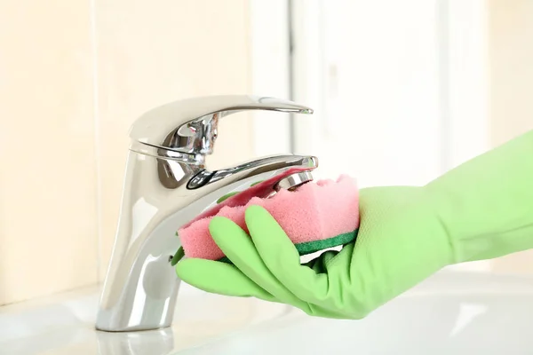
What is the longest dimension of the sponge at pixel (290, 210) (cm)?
I'd say 9.9 cm.
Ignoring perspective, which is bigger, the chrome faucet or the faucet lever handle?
Larger one: the chrome faucet.
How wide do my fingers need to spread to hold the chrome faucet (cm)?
Maybe 5.1 cm.
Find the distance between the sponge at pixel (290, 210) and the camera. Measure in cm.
Roughly 55.3 cm from the viewpoint.
